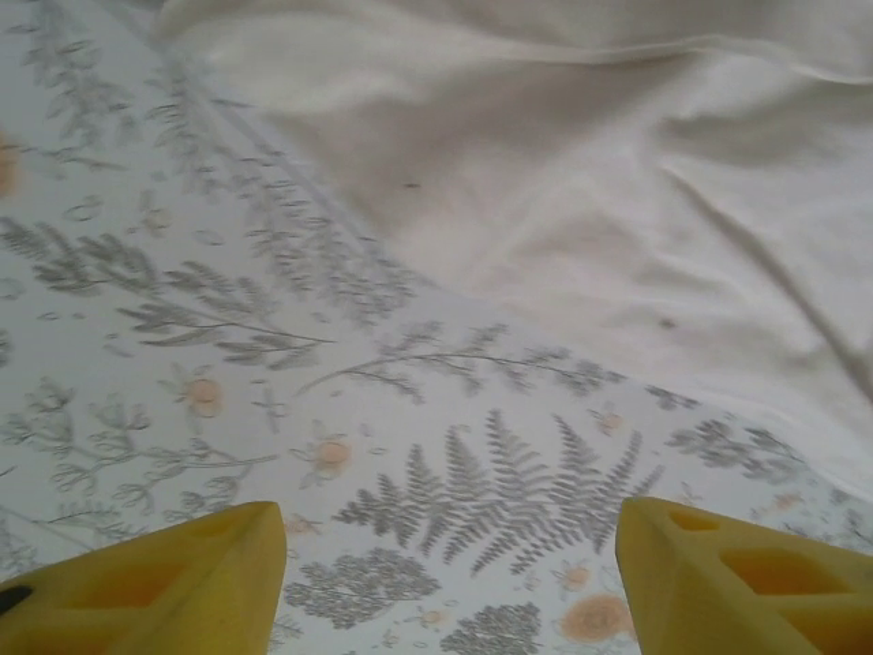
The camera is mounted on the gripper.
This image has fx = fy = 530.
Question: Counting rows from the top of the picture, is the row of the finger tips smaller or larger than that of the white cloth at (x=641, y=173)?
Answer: Larger.

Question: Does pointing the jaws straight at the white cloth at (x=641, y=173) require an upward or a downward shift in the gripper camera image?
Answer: Up.

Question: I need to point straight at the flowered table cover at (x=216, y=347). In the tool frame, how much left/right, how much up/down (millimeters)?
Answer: 87 mm to the left; 21 mm down.

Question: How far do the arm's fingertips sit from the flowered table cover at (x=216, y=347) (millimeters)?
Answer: Approximately 139 mm.

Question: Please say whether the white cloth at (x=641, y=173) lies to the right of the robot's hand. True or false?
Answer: True.

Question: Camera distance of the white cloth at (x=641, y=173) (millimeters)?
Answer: Approximately 195 mm.

